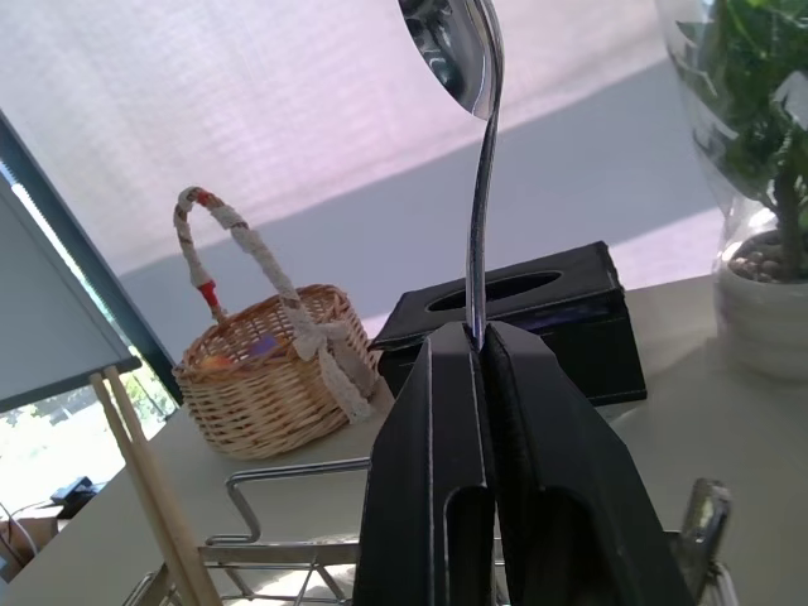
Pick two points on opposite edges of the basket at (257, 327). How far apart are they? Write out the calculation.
Physical span ≈ 25.4 cm
Edge pixels: (198, 188), (306, 442)
Span in the image = √((306 - 198)² + (442 - 188)²) = 276 px
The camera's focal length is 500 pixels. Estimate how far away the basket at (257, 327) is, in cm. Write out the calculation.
Depth = focal length · physical span / span in the image = 500 · 25.4 / 276 = 46.0 cm
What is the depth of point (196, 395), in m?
0.451
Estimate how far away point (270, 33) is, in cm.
64.9
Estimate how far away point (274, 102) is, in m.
0.701
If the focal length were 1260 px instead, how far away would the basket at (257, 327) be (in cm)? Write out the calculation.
Depth = focal length · physical span / span in the image = 1260 · 25.4 / 276 = 116.0 cm
